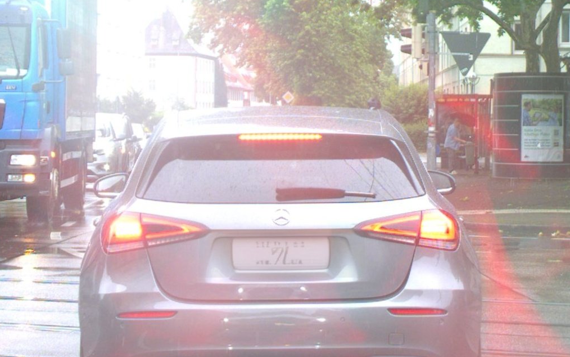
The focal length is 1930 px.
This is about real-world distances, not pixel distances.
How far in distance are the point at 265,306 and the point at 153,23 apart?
124 cm

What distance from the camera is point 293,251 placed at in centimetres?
797

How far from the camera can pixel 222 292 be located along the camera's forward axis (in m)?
7.91

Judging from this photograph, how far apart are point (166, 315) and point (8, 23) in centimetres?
1748

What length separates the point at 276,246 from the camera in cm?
793

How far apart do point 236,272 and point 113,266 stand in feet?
1.66

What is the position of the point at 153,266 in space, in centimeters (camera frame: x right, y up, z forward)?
(-54, -35, 789)

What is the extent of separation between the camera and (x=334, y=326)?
7.85 metres

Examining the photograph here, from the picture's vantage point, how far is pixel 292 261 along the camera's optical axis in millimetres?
7983

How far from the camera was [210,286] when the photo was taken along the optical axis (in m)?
7.89

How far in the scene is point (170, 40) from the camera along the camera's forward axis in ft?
26.1

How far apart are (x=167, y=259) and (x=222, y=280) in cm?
24

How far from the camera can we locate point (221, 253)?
25.9 feet

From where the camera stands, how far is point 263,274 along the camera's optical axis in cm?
797

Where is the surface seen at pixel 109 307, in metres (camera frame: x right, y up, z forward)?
(-0.71, -0.52, 7.87)

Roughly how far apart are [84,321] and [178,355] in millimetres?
409

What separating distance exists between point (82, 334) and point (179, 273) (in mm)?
464

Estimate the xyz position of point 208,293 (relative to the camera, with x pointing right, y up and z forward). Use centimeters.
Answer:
(-31, -46, 792)
